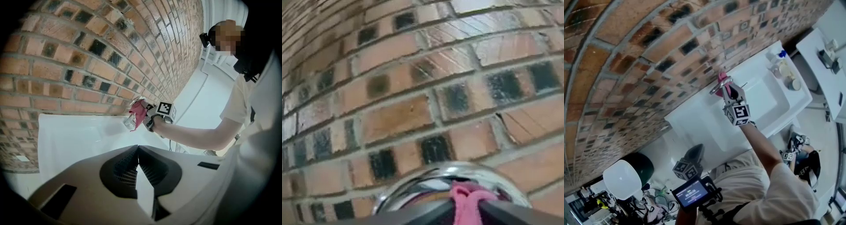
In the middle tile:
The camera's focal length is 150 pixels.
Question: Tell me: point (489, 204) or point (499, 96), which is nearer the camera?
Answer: point (489, 204)

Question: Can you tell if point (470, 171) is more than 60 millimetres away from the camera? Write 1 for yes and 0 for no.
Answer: 1

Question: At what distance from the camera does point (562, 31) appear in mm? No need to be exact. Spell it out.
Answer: one hundred seventy-nine millimetres

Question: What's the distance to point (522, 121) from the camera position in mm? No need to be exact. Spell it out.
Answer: one hundred sixty-eight millimetres

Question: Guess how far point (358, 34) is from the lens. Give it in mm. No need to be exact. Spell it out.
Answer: two hundred eighty-nine millimetres

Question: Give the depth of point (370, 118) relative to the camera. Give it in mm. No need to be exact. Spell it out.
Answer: two hundred thirty-two millimetres

